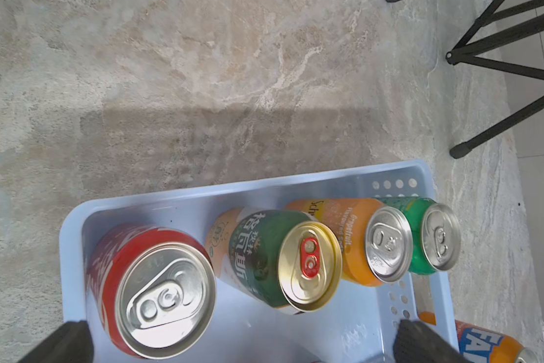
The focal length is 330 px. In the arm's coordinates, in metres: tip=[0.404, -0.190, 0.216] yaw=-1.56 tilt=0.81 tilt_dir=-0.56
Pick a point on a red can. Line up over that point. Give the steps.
Red can: at (152, 279)
Going straight down, the gripper lands at: (162, 279)
Offset right in the image ≈ -0.005 m
Offset up in the image ≈ 0.001 m
Image right, in the arm's axes = (cos(yaw), sin(yaw)) = (cos(-1.56), sin(-1.56)) = (0.011, -1.000)
Image up, in the arm's axes = (-sin(yaw), cos(yaw)) = (1.000, 0.011)
Move = offset right × image right + offset up × image up = -0.005 × (0.011, -1.000) + 0.001 × (1.000, 0.011) = (0.001, 0.005) m
New position = tip + move = (0.404, -0.190) + (0.001, 0.005) = (0.405, -0.185) m
Distance to move = √(0.001² + 0.005²) = 0.005 m
Lined up before moving (within 0.02 m)? 0.005 < 0.02, so yes
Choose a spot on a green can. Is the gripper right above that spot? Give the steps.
Green can: at (433, 223)
Going straight down, the gripper lands at: (162, 279)
Offset right in the image ≈ 0.228 m
Offset up in the image ≈ 0.022 m
Image right, in the arm's axes = (cos(yaw), sin(yaw)) = (cos(-1.56), sin(-1.56)) = (0.011, -1.000)
Image up, in the arm's axes = (-sin(yaw), cos(yaw)) = (1.000, 0.011)
Move = offset right × image right + offset up × image up = 0.228 × (0.011, -1.000) + 0.022 × (1.000, 0.011) = (0.025, -0.228) m
New position = tip + move = (0.404, -0.190) + (0.025, -0.228) = (0.429, -0.418) m
Distance to move = √(0.025² + (-0.228)²) = 0.229 m
Lined up (within 0.02 m)? 0.229 ≥ 0.02, so no
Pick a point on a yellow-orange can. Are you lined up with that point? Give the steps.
Yellow-orange can: at (371, 229)
Going straight down, the gripper lands at: (162, 279)
Offset right in the image ≈ 0.154 m
Offset up in the image ≈ 0.019 m
Image right, in the arm's axes = (cos(yaw), sin(yaw)) = (cos(-1.56), sin(-1.56)) = (0.011, -1.000)
Image up, in the arm's axes = (-sin(yaw), cos(yaw)) = (1.000, 0.011)
Move = offset right × image right + offset up × image up = 0.154 × (0.011, -1.000) + 0.019 × (1.000, 0.011) = (0.021, -0.154) m
New position = tip + move = (0.404, -0.190) + (0.021, -0.154) = (0.425, -0.344) m
Distance to move = √(0.021² + (-0.154)²) = 0.155 m
Lined up (within 0.02 m)? 0.155 ≥ 0.02, so no
